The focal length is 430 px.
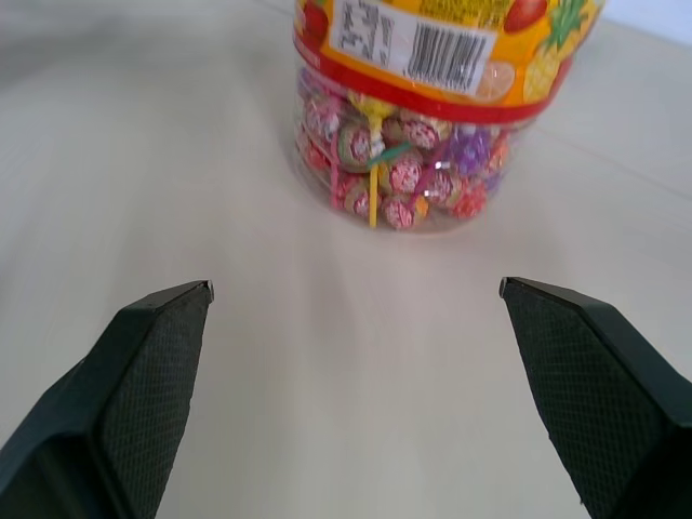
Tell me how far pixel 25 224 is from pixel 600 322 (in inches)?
9.56

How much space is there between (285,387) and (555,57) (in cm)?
17.0

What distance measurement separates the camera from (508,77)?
0.543 feet

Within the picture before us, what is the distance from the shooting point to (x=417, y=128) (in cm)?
18.6

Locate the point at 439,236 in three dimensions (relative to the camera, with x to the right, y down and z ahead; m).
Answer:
(0.056, -0.013, 0.239)

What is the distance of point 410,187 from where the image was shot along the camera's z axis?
0.211m

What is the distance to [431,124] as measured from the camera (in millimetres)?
183

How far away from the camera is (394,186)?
21.1cm

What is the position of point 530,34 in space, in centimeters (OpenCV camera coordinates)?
(6.9, -8.1, 15.2)

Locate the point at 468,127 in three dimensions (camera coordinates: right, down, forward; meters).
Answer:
(0.056, -0.057, 0.184)

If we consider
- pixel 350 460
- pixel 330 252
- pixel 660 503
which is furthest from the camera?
pixel 330 252

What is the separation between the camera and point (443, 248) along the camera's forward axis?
0.771ft

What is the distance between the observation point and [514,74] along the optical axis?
0.165 metres

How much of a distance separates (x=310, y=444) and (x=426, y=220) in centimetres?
12.8

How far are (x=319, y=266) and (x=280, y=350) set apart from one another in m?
0.051

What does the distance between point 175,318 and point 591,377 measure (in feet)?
0.239

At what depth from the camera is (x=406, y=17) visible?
152 millimetres

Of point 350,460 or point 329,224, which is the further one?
point 329,224

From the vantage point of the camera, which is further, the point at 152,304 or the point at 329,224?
the point at 329,224

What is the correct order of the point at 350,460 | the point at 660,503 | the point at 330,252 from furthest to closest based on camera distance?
the point at 330,252
the point at 350,460
the point at 660,503

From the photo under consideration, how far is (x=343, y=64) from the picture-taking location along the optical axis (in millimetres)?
176

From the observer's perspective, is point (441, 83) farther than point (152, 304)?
Yes

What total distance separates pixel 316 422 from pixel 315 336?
0.040 meters
